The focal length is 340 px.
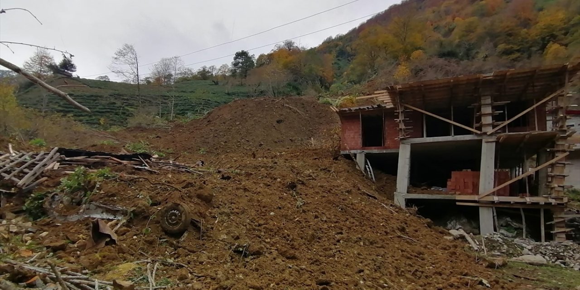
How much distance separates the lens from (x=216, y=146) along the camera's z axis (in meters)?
16.6

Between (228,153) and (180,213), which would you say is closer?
(180,213)

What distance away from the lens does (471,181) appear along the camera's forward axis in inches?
368

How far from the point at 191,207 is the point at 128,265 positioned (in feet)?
4.61

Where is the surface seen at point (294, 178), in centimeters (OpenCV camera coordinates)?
(11, 83, 827)

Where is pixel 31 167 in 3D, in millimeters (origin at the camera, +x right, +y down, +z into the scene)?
(-4530, 393, 5922)

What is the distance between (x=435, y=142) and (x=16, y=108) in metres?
16.5

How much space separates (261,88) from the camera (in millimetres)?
28734

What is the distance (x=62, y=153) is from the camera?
274 inches

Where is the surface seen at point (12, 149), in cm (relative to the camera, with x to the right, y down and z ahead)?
(-602, 10, 734)

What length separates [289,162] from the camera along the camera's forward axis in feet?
35.6

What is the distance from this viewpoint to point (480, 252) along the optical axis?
7.21 meters

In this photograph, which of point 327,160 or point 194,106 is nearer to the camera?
point 327,160

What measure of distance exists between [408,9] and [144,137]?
3747 centimetres

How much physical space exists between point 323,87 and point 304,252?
2732cm

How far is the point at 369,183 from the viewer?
10.6 meters

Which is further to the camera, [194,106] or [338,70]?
[338,70]

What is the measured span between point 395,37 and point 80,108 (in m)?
34.7

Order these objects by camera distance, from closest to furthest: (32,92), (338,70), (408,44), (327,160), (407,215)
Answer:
(407,215) < (327,160) < (32,92) < (408,44) < (338,70)

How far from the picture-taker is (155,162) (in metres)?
7.66

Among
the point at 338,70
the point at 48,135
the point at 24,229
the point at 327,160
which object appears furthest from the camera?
the point at 338,70

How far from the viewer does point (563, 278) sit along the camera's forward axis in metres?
5.99

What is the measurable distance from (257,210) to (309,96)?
2167cm
